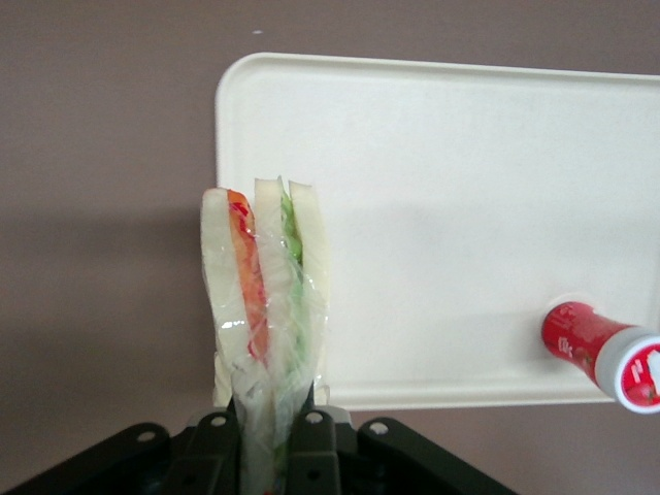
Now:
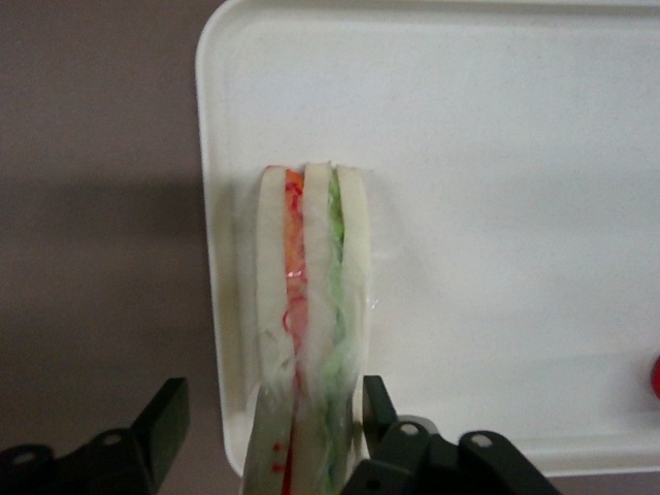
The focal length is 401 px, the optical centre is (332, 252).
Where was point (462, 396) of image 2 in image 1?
[402, 343]
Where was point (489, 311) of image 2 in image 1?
[420, 278]
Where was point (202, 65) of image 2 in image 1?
[220, 99]
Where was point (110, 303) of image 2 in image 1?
[145, 264]
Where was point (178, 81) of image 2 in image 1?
[203, 110]
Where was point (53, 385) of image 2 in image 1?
[98, 325]
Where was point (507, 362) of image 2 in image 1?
[435, 317]
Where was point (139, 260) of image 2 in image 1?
[169, 232]
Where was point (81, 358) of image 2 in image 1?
[121, 305]
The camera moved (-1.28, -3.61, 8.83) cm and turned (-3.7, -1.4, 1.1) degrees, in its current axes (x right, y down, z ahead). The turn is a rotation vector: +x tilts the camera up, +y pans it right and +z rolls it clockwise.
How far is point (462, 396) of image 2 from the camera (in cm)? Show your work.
Same point in image 1: (402, 343)
Lens distortion: small
Corrected for the turn = (402, 343) rotated by (3.7, 1.4, -1.1) degrees = (413, 315)
Shift in y = 315 − 396 = -81 px
Pixels from centre = 315 − 252 = 63 px
Depth = (focal length × move down − pixels from centre × move ahead) ÷ shift = (401 × (-3.61) − 63 × 8.83) ÷ (-81) = (-1447.61 − 556.29) ÷ (-81) = -2003.9 ÷ (-81) = 24.7 cm
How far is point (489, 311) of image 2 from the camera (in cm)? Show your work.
Same point in image 1: (420, 278)
Lens distortion: small
Corrected for the turn = (420, 278) rotated by (3.7, 1.4, -1.1) degrees = (430, 250)
Shift in y = 250 − 311 = -61 px
Pixels from centre = 250 − 252 = -2 px
Depth = (focal length × move down − pixels from centre × move ahead) ÷ shift = (401 × (-3.61) − (-2) × 8.83) ÷ (-61) = (-1447.61 − (-17.66)) ÷ (-61) = -1429.95 ÷ (-61) = 23.4 cm
